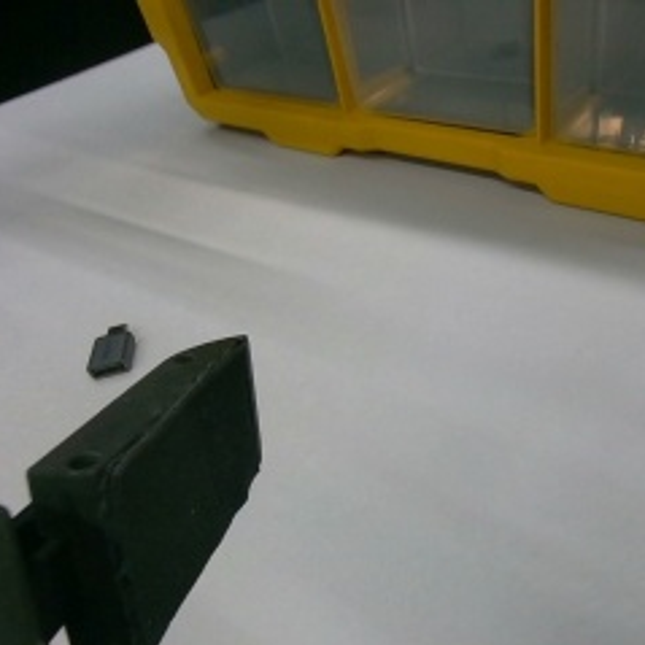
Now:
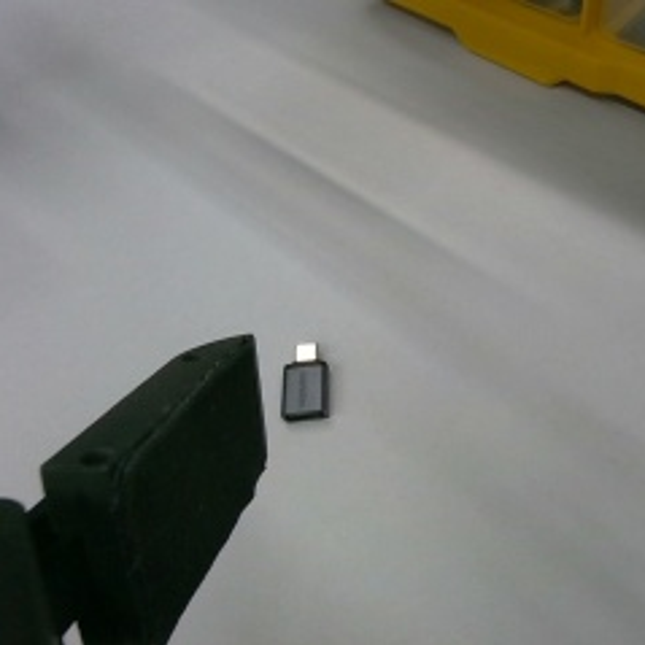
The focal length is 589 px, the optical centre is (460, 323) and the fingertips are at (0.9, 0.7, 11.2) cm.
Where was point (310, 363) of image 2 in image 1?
[117, 332]
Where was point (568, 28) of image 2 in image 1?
[335, 111]
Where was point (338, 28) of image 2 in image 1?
[181, 145]
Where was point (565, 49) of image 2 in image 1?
[336, 124]
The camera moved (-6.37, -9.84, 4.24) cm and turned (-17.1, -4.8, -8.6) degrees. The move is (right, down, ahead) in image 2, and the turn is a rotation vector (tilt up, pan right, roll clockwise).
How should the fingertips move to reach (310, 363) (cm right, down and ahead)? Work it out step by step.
Match in image 1: (117, 332)
Lens distortion: small
Without the rotation = (117, 332) rotated by (17.1, 4.8, 8.6) degrees = (180, 106)
Parallax in y = 106 − 363 = -257 px
Pixels from centre = 106 − 323 = -217 px
Depth = (focal length × move down − pixels from centre × move ahead) / parallax = (589 × (-9.84) − (-217) × 4.24) / (-257) = (-5795.76 − (-920.08)) / (-257) = -4875.68 / (-257) = 19.0 cm
Right of the camera = (x − centre x) × depth / focal length = (310 − 460) × 19.0 / 589 = -4.8 cm
Down from the camera = (y − centre y) × depth / focal length = (363 − 323) × 19.0 / 589 = 1.3 cm
Offset = (right, down, depth) − fingertips = (-4.8, 1.3, 19.0) − (0.9, 0.7, 11.2) = (-5.7, 0.6, 7.8) cm
If I closed now, would that point be between the fingertips? no
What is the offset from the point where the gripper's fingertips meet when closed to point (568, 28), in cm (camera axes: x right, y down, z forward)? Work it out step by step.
Match in image 1: (335, 111)
Lens distortion: small
Without the rotation = (335, 111) rotated by (17.1, 4.8, 8.6) degrees = (421, -130)
Parallax in y = -130 − 28 = -158 px
Pixels from centre = -130 − 323 = -453 px
Depth = (focal length × move down − pixels from centre × move ahead) / parallax = (589 × (-9.84) − (-453) × 4.24) / (-158) = (-5795.76 − (-1920.72)) / (-158) = -3875.04 / (-158) = 24.5 cm
Right of the camera = (x − centre x) × depth / focal length = (568 − 460) × 24.5 / 589 = 4.5 cm
Down from the camera = (y − centre y) × depth / focal length = (28 − 323) × 24.5 / 589 = -12.3 cm
Offset = (right, down, depth) − fingertips = (4.5, -12.3, 24.5) − (0.9, 0.7, 11.2) = (3.6, -13.0, 13.3) cm
If I closed now, would that point be between the fingertips? no
